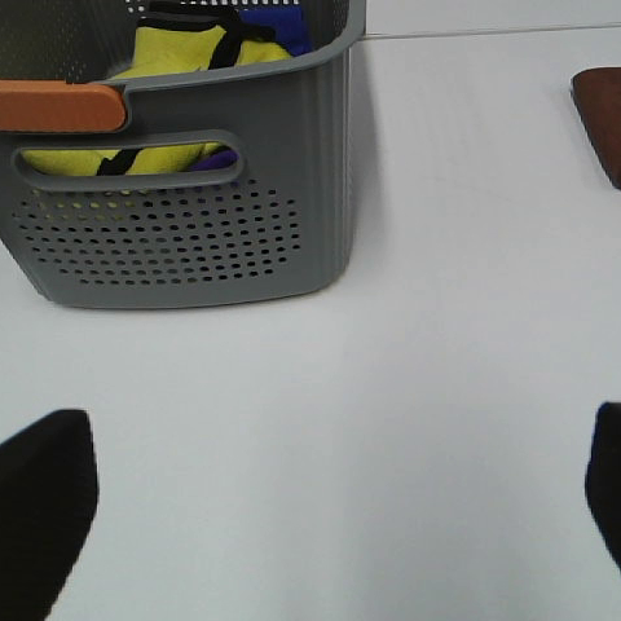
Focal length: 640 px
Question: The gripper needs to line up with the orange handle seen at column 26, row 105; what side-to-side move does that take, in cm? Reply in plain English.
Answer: Lining my fingers up with the orange handle seen at column 26, row 105 takes a sideways move of 14.0 centimeters to the left.

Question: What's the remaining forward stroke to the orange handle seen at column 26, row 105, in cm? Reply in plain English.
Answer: The gripper's remaining advance to be level with the orange handle seen at column 26, row 105 is 20.4 centimeters.

